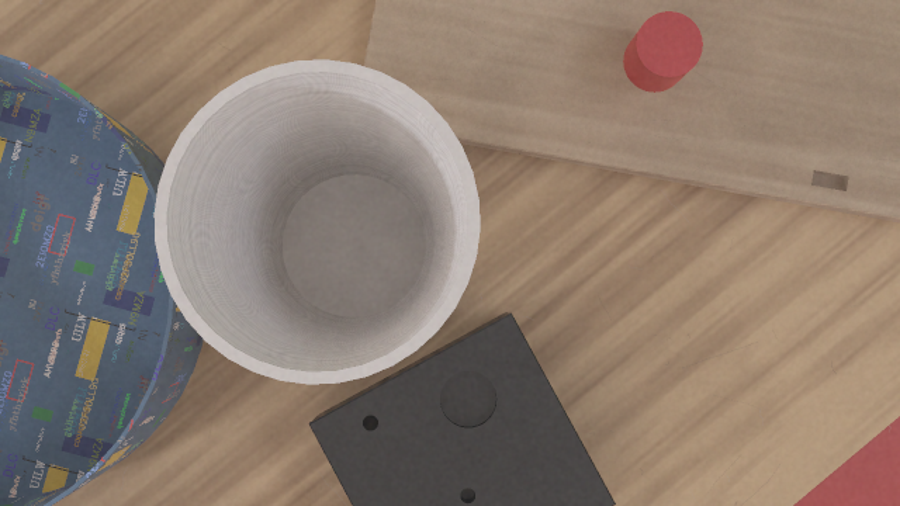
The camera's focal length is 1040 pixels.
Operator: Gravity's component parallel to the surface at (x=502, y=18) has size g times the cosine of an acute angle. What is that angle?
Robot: Around 90°
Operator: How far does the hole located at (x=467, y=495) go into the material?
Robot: Around 7 millimeters
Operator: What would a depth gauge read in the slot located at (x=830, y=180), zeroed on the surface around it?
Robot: Around 4 millimeters
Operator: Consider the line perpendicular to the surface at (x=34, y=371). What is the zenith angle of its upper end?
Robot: Around 0°
